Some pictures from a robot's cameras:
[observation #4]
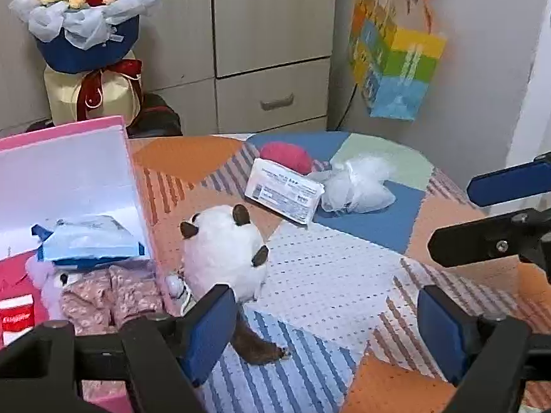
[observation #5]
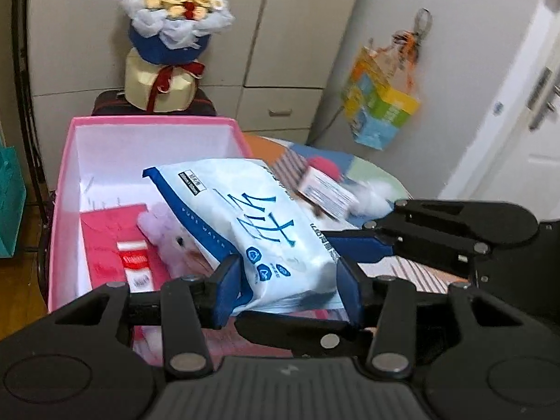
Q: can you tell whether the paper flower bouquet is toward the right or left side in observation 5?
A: left
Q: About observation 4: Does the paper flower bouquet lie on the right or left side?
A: left
